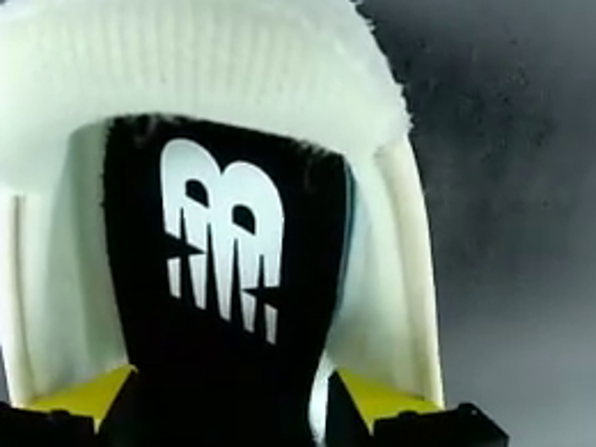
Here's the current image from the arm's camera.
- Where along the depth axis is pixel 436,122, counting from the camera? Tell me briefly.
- Its depth is about 15.9 cm.
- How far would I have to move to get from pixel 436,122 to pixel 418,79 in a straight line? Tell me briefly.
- About 1.7 cm.
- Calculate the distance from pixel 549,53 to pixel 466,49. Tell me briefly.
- 3.8 cm or so.
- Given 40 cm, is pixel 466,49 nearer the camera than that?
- Yes.
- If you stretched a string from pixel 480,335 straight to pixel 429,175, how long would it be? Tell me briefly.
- About 8.1 cm, straight-line.
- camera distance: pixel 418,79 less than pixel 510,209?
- Yes.
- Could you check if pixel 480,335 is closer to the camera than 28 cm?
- Yes.
